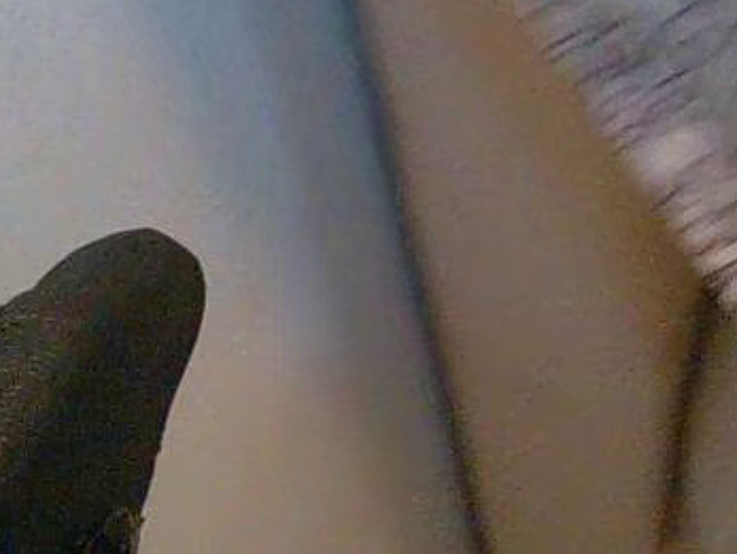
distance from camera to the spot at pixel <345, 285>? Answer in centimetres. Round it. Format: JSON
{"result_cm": 44}
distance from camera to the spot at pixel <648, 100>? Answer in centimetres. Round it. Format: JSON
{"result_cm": 26}
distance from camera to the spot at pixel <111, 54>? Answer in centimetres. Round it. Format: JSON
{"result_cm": 30}
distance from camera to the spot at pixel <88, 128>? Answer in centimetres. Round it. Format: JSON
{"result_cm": 30}
